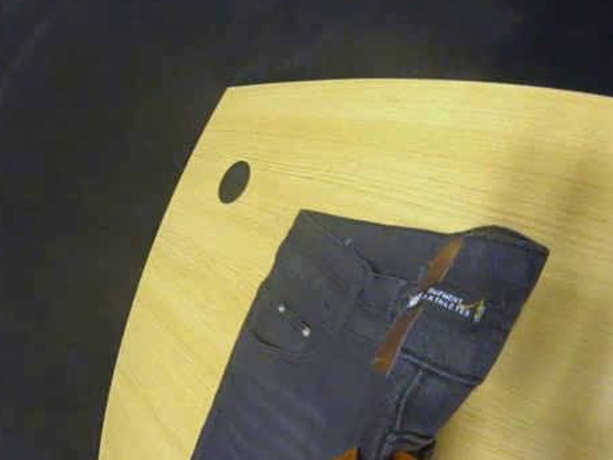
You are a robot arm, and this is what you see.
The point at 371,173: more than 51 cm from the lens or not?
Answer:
No
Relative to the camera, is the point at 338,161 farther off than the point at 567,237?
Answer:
Yes
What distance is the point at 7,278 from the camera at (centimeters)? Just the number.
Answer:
41.1
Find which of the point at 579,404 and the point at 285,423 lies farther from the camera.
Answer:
point at 285,423
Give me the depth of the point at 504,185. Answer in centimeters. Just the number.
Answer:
27.1
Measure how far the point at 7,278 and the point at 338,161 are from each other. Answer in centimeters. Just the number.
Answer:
40.3
